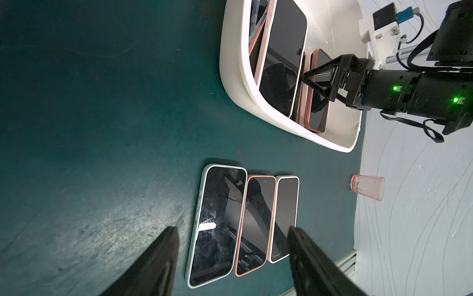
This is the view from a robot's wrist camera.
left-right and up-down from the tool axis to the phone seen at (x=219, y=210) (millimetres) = 20 left, then 90 down
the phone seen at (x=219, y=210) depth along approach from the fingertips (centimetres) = 10.1
